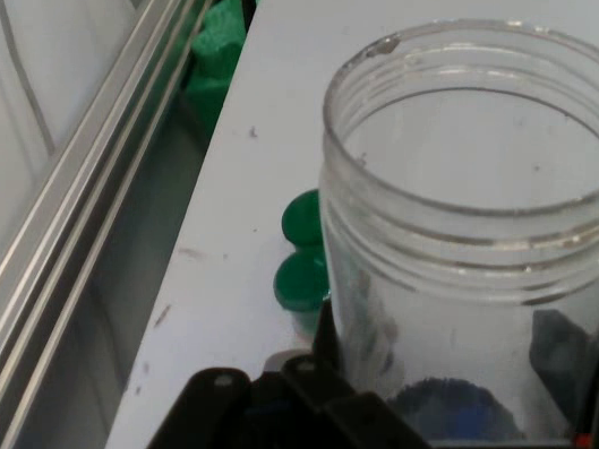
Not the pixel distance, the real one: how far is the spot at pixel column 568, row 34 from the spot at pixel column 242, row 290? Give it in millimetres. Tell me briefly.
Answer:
About 318 mm.
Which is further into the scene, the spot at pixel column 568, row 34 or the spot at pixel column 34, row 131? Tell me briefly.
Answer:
Looks like the spot at pixel column 34, row 131.
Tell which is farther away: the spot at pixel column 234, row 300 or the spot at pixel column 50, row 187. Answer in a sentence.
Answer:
That would be the spot at pixel column 50, row 187.
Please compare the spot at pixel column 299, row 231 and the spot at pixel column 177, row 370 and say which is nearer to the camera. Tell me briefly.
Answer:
Looks like the spot at pixel column 299, row 231.
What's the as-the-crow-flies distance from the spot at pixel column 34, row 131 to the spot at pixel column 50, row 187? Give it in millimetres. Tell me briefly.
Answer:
Roughly 82 mm in a straight line.
